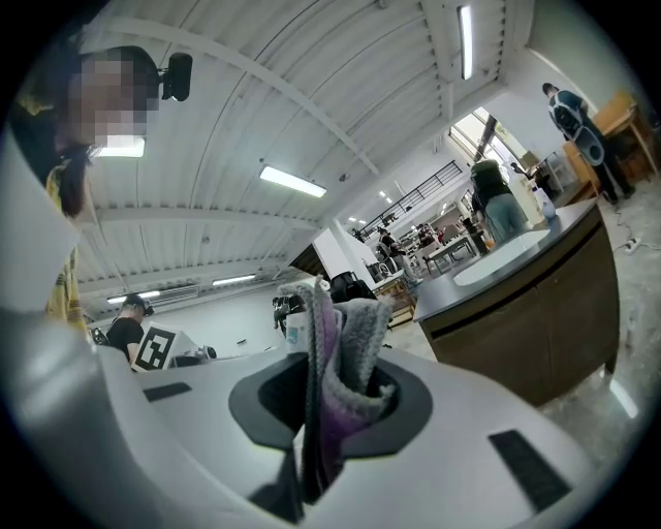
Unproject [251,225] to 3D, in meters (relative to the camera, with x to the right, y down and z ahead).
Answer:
(-1.551, -0.730, 2.740)

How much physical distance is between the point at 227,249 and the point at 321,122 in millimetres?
2909

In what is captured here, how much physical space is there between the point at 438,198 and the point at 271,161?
577.9cm

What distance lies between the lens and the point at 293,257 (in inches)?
177.36

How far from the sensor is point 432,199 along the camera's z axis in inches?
196.98

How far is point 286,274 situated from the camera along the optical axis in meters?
5.374

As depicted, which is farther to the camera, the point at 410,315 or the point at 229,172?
the point at 410,315

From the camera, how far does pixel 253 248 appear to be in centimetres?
348.0

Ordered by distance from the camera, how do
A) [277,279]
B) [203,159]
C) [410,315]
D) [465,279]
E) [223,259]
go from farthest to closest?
[277,279]
[223,259]
[410,315]
[203,159]
[465,279]

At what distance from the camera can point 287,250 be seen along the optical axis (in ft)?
14.790

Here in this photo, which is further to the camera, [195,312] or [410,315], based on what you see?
[195,312]

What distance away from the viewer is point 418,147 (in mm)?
2381

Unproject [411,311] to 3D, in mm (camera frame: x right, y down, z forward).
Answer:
(1297, 783, 2342)

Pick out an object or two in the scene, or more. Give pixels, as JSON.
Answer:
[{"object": "cloth", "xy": [336, 355]}]

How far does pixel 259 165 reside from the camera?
1750 millimetres

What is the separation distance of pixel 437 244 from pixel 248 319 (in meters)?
5.701

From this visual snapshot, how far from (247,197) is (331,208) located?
76.98 inches

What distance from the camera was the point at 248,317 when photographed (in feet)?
14.407
